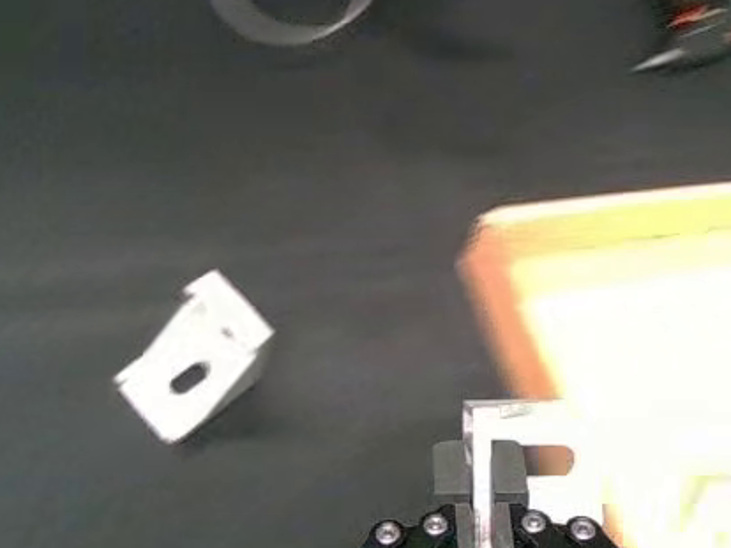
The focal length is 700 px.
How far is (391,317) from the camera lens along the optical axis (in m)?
0.32

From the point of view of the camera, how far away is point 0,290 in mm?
292

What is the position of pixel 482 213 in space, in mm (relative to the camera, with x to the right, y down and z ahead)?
(62, -32, 363)

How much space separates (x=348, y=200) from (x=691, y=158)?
0.23 metres

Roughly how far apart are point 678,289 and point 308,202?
0.20m

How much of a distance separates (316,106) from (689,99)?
26.2 cm

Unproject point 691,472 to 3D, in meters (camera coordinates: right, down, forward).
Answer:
(0.146, 0.089, 0.306)

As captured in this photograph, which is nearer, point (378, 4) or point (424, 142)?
point (424, 142)

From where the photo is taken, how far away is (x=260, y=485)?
27.2 centimetres

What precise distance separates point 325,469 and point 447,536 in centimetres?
14.7

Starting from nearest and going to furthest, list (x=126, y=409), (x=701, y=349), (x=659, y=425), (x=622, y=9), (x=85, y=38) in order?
(x=126, y=409) → (x=659, y=425) → (x=701, y=349) → (x=85, y=38) → (x=622, y=9)

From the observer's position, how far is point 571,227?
337 mm

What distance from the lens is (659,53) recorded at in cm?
45.2

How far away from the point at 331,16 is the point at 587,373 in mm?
258

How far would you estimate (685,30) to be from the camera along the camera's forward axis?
0.46 metres

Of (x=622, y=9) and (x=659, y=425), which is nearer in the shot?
(x=659, y=425)

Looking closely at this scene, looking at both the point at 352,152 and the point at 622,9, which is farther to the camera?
the point at 622,9

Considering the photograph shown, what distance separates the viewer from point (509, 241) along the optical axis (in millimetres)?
330

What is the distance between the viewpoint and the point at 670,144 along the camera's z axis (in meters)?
0.43

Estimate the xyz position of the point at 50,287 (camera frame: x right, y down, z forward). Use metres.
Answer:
(-0.129, 0.005, 0.297)

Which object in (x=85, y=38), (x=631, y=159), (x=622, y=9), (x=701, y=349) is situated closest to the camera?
(x=701, y=349)

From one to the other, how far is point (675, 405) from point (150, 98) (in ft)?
0.98

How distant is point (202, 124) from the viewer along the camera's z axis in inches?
14.02
